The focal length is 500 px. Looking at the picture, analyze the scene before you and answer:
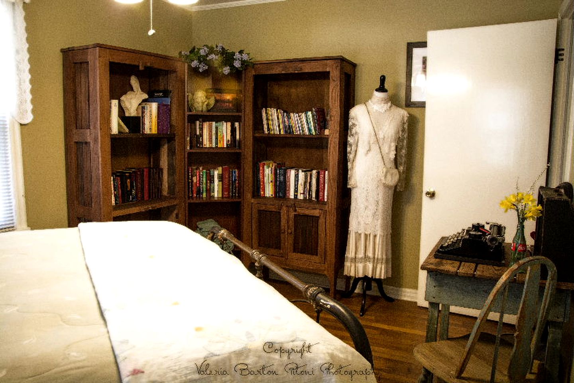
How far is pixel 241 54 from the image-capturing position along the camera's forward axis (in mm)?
3771

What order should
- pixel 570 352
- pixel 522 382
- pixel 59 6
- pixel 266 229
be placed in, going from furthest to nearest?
1. pixel 266 229
2. pixel 59 6
3. pixel 570 352
4. pixel 522 382

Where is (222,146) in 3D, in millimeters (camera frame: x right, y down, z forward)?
(-514, -361, 3998)

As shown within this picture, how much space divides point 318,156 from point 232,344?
2990 millimetres

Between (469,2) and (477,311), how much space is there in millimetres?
2132

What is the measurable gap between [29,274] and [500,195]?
2836 mm

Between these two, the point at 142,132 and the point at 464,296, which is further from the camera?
the point at 142,132

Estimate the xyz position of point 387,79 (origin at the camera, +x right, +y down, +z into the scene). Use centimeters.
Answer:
(75, -83, 374)

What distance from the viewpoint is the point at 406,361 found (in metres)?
2.76

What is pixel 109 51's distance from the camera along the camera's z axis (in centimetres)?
311

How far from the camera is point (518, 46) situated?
3.19 m

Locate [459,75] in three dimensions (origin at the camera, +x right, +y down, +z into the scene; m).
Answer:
(1.17, -0.78, 3.39)

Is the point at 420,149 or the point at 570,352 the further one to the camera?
the point at 420,149

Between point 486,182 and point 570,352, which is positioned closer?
point 570,352

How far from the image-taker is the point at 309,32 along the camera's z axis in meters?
3.98

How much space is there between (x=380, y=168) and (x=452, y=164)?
0.49 meters

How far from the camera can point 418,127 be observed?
3.67 metres

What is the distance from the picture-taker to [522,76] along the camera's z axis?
3.20 metres

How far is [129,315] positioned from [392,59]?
9.90ft

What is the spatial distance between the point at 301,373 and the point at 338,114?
8.71 ft

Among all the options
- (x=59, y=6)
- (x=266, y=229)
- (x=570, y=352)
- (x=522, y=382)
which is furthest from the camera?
(x=266, y=229)

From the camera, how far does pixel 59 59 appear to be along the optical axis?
319 cm

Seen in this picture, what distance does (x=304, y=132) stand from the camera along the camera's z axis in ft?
12.5
